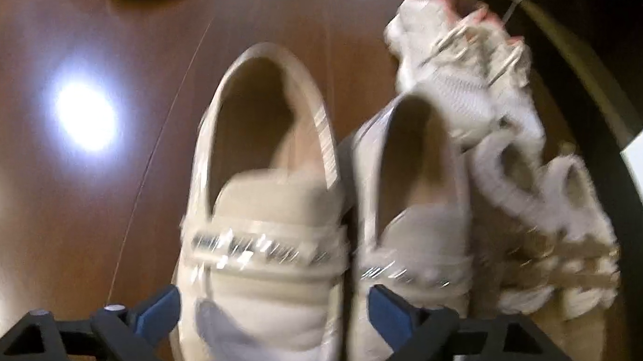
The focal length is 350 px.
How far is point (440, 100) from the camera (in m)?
0.307
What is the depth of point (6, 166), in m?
0.221
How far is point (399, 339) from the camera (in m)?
0.097
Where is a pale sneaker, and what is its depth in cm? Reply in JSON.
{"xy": [264, 254], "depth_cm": 16.1}
